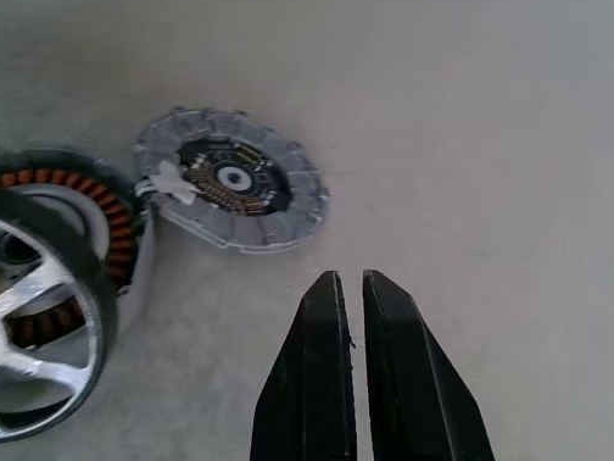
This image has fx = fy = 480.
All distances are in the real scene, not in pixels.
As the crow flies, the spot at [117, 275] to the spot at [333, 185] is 0.12 m.
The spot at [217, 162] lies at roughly 0.23 m from the camera.
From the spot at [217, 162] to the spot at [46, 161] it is 0.07 m.
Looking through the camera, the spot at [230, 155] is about 0.24 m away.
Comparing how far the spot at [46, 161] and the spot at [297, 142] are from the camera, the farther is the spot at [297, 142].
